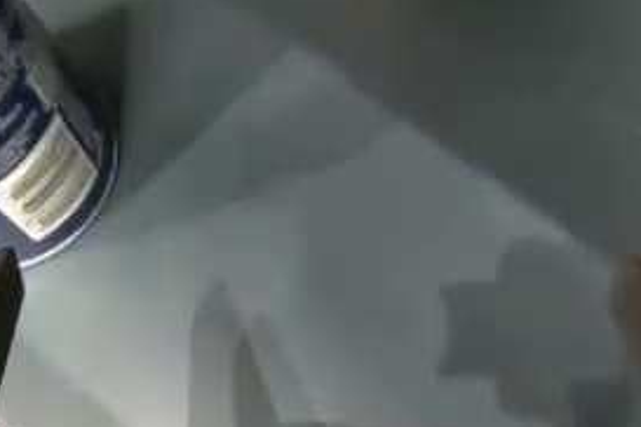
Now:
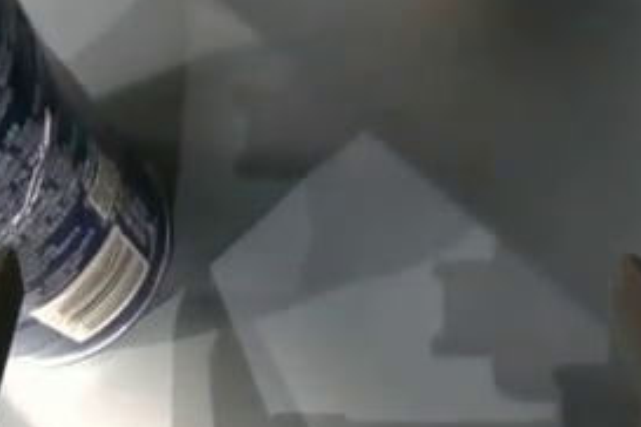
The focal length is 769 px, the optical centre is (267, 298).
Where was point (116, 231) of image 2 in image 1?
[59, 121]
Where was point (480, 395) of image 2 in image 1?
[397, 269]
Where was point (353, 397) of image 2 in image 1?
[284, 277]
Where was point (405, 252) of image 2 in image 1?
[327, 151]
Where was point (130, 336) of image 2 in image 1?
[86, 243]
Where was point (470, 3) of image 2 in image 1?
out of view
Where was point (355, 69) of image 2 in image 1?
out of view
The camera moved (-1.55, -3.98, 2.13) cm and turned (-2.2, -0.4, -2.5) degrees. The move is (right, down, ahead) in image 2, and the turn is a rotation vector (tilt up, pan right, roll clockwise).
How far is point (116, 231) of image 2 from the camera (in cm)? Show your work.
Same point in image 1: (59, 121)
Lens distortion: small
With the camera's turn undone = (59, 121) rotated by (2.2, 0.4, 2.5) degrees = (71, 81)
Shift in y = 81 - 231 = -150 px
Pixels from centre = 81 - 298 = -217 px
Depth = (focal length * move down - pixels from centre * move ahead) / shift = (769 * (-3.98) - (-217) * 2.13) / (-150) = (-3060.62 - (-462.21)) / (-150) = -2598.41 / (-150) = 17.3 cm
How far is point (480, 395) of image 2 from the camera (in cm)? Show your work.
Same point in image 1: (397, 269)
Lens distortion: small
With the camera's turn undone = (397, 269) rotated by (2.2, 0.4, 2.5) degrees = (405, 245)
Shift in y = 245 - 395 = -150 px
Pixels from centre = 245 - 298 = -53 px
Depth = (focal length * move down - pixels from centre * move ahead) / shift = (769 * (-3.98) - (-53) * 2.13) / (-150) = (-3060.62 - (-112.89)) / (-150) = -2947.73 / (-150) = 19.7 cm
